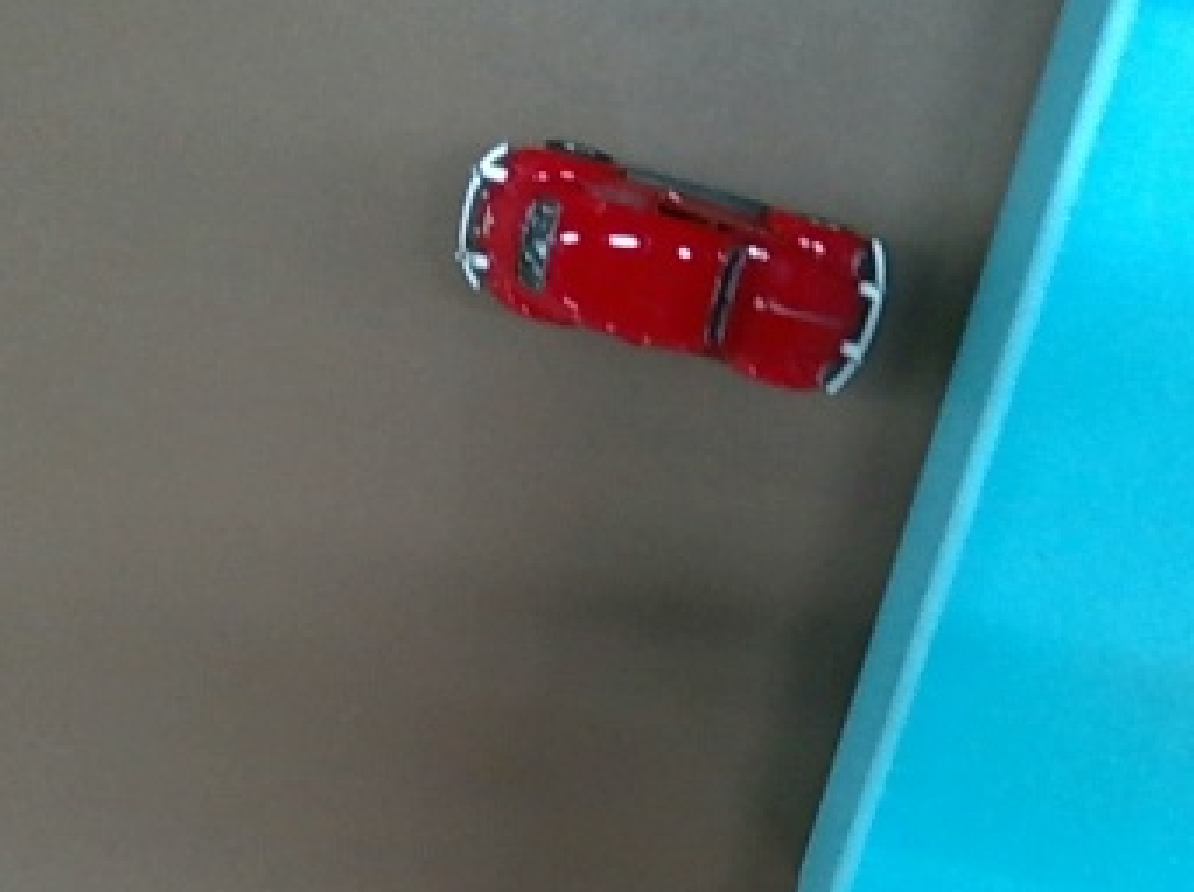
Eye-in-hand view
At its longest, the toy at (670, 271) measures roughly 11.8 centimeters.
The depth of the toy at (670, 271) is 35.1 centimeters.
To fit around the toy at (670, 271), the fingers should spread 4.3 centimeters.
